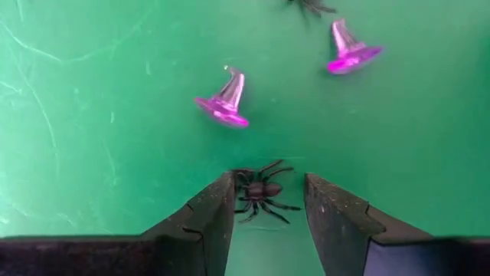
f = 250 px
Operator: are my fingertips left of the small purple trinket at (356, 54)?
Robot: yes
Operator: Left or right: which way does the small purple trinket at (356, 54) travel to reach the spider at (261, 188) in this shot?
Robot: left
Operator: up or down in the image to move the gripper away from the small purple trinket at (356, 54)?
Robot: down
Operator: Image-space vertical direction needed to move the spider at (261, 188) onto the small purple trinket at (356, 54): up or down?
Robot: up
